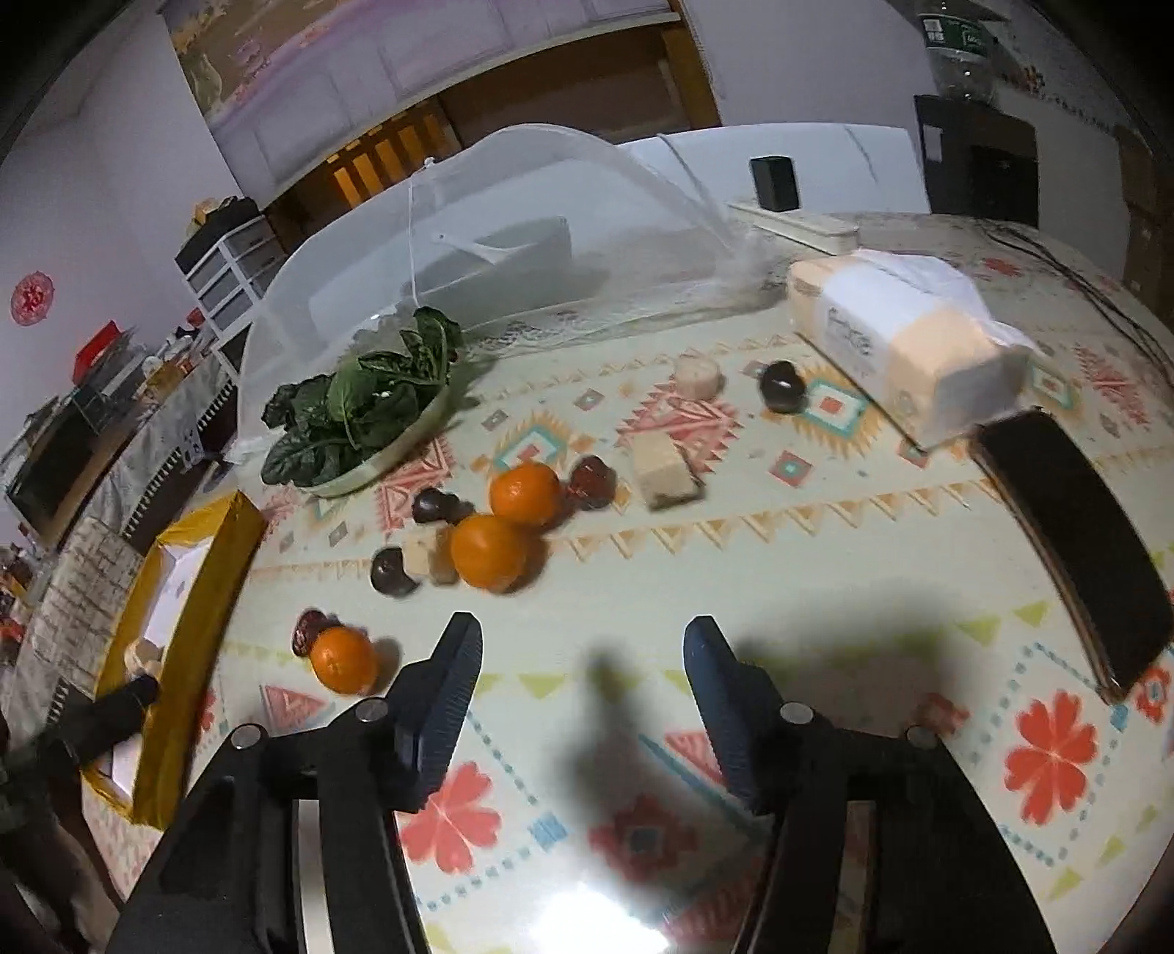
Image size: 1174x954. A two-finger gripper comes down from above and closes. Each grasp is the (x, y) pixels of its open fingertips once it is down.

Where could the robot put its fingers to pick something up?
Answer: [[660, 391], [738, 378]]

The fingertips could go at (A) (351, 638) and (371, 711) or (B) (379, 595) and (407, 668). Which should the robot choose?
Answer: A

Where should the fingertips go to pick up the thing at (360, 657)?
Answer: [[319, 711], [399, 620]]

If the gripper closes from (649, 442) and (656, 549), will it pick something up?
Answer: Yes

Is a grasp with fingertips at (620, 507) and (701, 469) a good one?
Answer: Yes

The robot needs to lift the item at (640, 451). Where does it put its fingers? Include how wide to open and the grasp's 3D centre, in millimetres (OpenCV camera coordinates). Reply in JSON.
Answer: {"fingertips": [[621, 498], [710, 476]], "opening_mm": 44, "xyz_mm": [41, -9, 213]}

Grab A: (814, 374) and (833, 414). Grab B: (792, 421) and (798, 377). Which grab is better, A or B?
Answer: B

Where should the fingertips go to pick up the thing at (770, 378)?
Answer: [[741, 398], [825, 398]]

